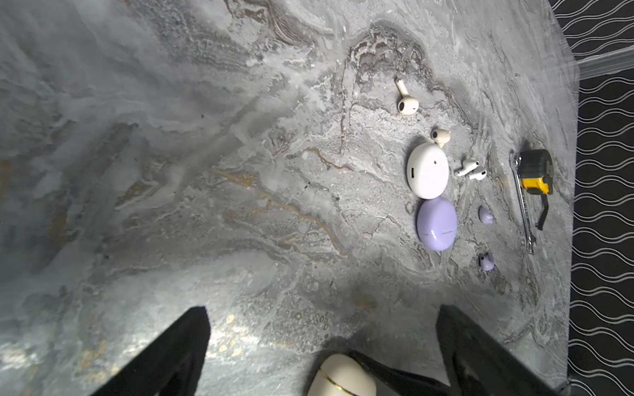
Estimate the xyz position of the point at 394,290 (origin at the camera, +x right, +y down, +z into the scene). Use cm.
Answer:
(7.0, 7.7, 23.7)

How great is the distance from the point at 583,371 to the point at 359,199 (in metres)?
0.786

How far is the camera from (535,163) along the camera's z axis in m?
0.377

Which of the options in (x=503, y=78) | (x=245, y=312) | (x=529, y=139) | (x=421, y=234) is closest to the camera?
(x=245, y=312)

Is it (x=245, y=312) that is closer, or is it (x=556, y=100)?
(x=245, y=312)

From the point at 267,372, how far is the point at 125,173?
13.5cm

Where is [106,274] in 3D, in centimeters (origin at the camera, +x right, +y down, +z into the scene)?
(-9.5, 3.2, 12.2)

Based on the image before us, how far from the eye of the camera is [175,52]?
129mm

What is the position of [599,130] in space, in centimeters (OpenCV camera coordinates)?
(73.4, -16.3, 62.7)

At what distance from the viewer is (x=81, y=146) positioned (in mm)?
113

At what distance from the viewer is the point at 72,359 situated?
0.118 meters

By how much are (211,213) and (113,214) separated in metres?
0.042

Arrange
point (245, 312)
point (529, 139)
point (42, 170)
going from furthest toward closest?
point (529, 139) → point (245, 312) → point (42, 170)

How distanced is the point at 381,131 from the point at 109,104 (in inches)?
7.15

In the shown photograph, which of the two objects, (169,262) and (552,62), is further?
(552,62)

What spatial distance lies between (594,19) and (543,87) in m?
0.272

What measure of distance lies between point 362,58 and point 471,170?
0.199 metres

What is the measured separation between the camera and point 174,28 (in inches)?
5.02

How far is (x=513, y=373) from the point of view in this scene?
0.212 ft

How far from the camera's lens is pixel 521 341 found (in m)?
0.422

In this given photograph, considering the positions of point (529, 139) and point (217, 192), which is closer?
point (217, 192)

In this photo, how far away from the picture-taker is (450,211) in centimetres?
24.6

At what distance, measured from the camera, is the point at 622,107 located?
599 mm
